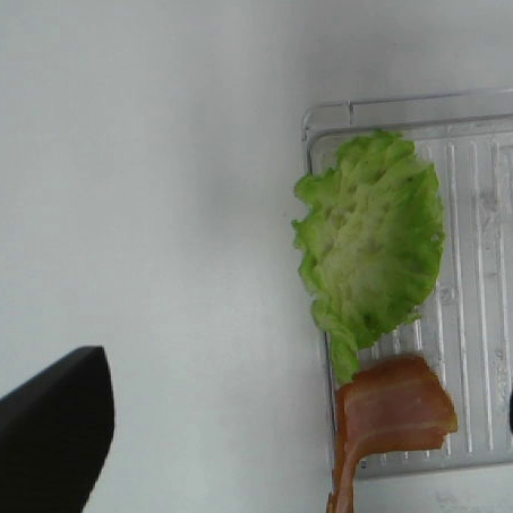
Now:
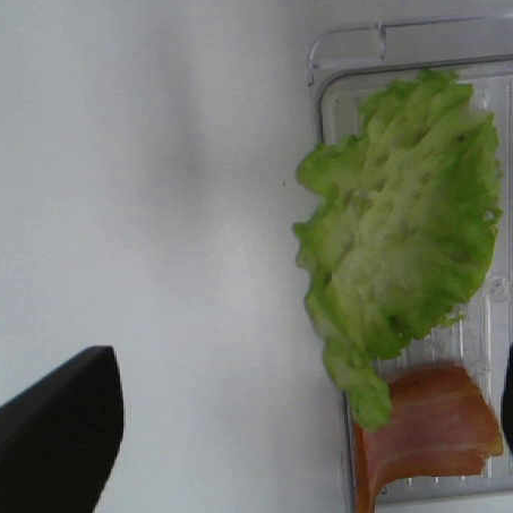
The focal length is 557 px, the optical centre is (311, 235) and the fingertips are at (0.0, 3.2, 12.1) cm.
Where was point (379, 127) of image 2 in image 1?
[349, 166]
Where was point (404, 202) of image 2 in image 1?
[371, 223]
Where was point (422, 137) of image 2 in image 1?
[381, 176]
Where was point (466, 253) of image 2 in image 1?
[419, 265]
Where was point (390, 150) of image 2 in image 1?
[358, 183]
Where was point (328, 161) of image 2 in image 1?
[315, 184]
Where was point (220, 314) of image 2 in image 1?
[234, 315]
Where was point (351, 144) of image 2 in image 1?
[329, 174]
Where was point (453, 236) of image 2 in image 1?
[409, 252]
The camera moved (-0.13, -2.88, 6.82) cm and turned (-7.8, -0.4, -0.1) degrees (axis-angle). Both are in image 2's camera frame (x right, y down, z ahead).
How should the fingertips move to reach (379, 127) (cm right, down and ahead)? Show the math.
Same point in image 1: (349, 166)
Lens distortion: small
Without the rotation = (349, 166) rotated by (7.8, 0.4, 0.1) degrees = (354, 87)
Shift in y = 87 - 127 = -40 px
Pixels from centre = 87 - 235 = -148 px
Depth = (focal length × move down - pixels from centre × move ahead) / shift = (557 × (-2.88) - (-148) × 6.82) / (-40) = (-1604.16 - (-1009.36)) / (-40) = -594.8 / (-40) = 14.9 cm
Right of the camera = (x - centre x) × depth / focal length = (379 - 311) × 14.9 / 557 = 1.8 cm
Down from the camera = (y - centre y) × depth / focal length = (127 - 235) × 14.9 / 557 = -2.9 cm
Offset = (right, down, depth) - fingertips = (1.8, -2.9, 14.9) - (0.0, 3.2, 12.1) = (1.8, -6.1, 2.8) cm
Between the fingers? no
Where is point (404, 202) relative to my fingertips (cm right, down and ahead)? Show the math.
Same point in image 1: (371, 223)
Lens distortion: small
Without the rotation = (371, 223) rotated by (7.8, 0.4, 0.1) degrees = (376, 147)
Shift in y = 147 - 202 = -55 px
Pixels from centre = 147 - 235 = -88 px
Depth = (focal length × move down - pixels from centre × move ahead) / shift = (557 × (-2.88) - (-88) × 6.82) / (-55) = (-1604.16 - (-600.16)) / (-55) = -1004 / (-55) = 18.3 cm
Right of the camera = (x - centre x) × depth / focal length = (404 - 311) × 18.3 / 557 = 3.1 cm
Down from the camera = (y - centre y) × depth / focal length = (202 - 235) × 18.3 / 557 = -1.1 cm
Offset = (right, down, depth) - fingertips = (3.1, -1.1, 18.3) - (0.0, 3.2, 12.1) = (3.1, -4.3, 6.2) cm
Between the fingers? no
